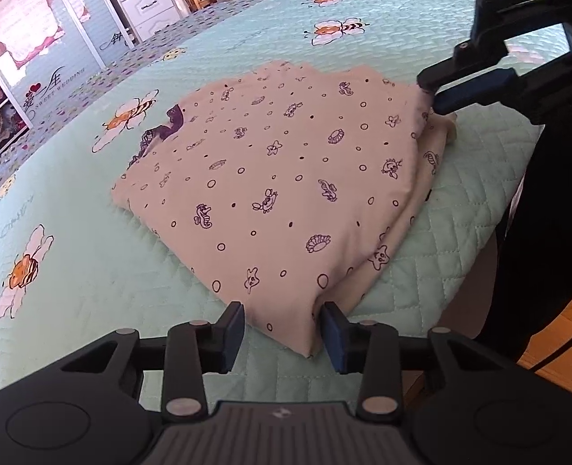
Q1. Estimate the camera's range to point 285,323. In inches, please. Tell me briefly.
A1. The camera is separated from point 285,323 by 5.9 in.

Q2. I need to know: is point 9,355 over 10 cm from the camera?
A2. Yes

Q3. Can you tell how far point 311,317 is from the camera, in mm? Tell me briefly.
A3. The range from the camera to point 311,317 is 149 mm.

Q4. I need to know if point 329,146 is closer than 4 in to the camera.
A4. No

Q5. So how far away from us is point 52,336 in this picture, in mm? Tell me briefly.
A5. The camera is separated from point 52,336 by 214 mm.

